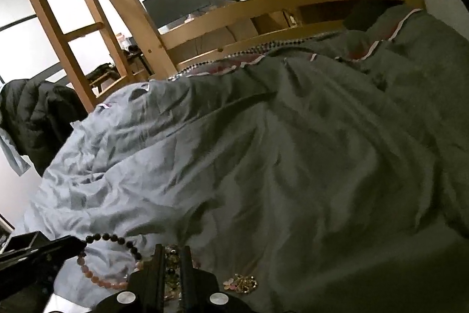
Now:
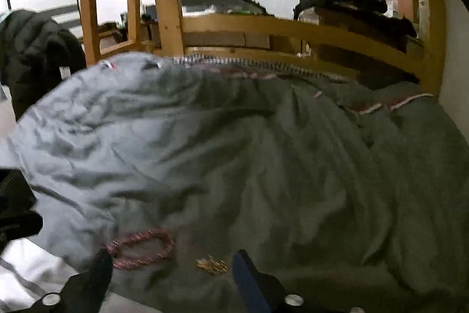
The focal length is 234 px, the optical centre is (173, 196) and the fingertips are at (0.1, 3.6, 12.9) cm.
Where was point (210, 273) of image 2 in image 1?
[239, 293]
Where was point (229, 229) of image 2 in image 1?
[253, 238]
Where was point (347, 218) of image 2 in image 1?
[387, 178]
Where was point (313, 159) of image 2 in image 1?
[327, 125]
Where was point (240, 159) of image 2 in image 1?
[251, 155]
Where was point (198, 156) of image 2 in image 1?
[206, 167]
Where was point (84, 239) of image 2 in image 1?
[109, 285]
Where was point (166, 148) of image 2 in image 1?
[173, 169]
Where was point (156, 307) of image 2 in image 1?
out of view
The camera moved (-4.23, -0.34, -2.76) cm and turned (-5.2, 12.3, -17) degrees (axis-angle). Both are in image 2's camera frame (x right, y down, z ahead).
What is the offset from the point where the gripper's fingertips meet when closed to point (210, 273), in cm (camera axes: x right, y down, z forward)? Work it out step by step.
In image 1: (239, 293)
Lens distortion: large, but it has little effect on this depth
Corrected for the turn = (239, 293) rotated by (5.2, -12.3, 17) degrees = (160, 274)
Disparity in x = 160 - 210 = -50 px
Pixels from centre = 160 - 173 = -13 px
Depth = (focal length * move right - pixels from centre * move ahead) / disparity = (234 * (-4.23) - (-13) * (-2.76)) / (-50) = (-989.82 - 35.88) / (-50) = -1025.7 / (-50) = 20.5 cm
Right of the camera ~ 3.4 cm
Down from the camera ~ 7.0 cm
From the fingertips = (right, down, depth) - fingertips = (3.4, 7.0, 20.5) - (0.1, 3.6, 12.9) = (3.3, 3.4, 7.6) cm
Between the fingers? no
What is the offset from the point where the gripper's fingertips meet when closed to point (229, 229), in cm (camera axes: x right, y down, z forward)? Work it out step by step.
In image 1: (253, 238)
Lens distortion: small
Corrected for the turn = (253, 238) rotated by (5.2, -12.3, 17) degrees = (188, 228)
Disparity in x = 188 - 229 = -41 px
Pixels from centre = 188 - 173 = 15 px
Depth = (focal length * move right - pixels from centre * move ahead) / disparity = (234 * (-4.23) - 15 * (-2.76)) / (-41) = (-989.82 - (-41.4)) / (-41) = -948.42 / (-41) = 23.1 cm
Right of the camera ~ 5.7 cm
Down from the camera ~ 3.3 cm
From the fingertips = (right, down, depth) - fingertips = (5.7, 3.3, 23.1) - (0.1, 3.6, 12.9) = (5.6, -0.3, 10.2) cm
Between the fingers? no
